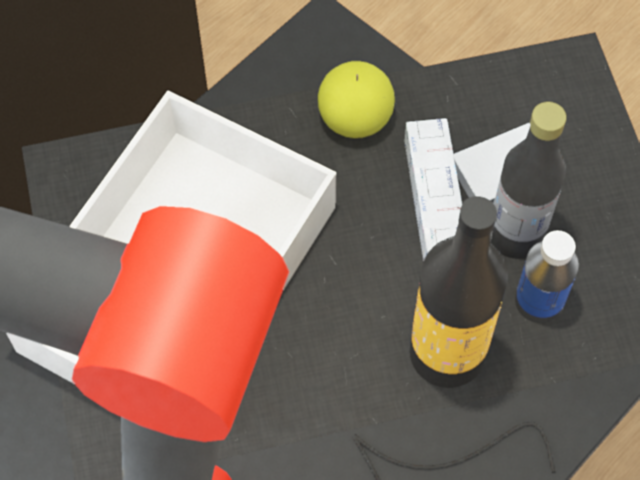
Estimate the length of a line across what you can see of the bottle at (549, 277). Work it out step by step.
True size ≈ 4.9 cm
Edges: (524, 268), (571, 286)
Apparent size = √((571 - 524)² + (286 - 268)²) = 50 px
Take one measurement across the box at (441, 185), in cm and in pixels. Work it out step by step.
True size ≈ 4.6 cm
Edges: (413, 190), (457, 183)
Apparent size = √((457 - 413)² + (190 - 183)²) = 45 px
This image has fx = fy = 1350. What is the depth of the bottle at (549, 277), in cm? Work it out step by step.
Depth = focal length · true size / apparent size = 1350 · 4.9 / 50 = 132.3 cm
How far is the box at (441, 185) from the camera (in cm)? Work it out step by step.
Depth = focal length · true size / apparent size = 1350 · 4.6 / 45 = 138.0 cm
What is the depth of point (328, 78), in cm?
142.4
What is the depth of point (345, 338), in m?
1.359
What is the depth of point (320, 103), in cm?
142.9
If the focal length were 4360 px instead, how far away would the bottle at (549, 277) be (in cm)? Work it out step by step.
Depth = focal length · true size / apparent size = 4360 · 4.9 / 50 = 427.3 cm
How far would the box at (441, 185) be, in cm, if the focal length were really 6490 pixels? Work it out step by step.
Depth = focal length · true size / apparent size = 6490 · 4.6 / 45 = 663.4 cm
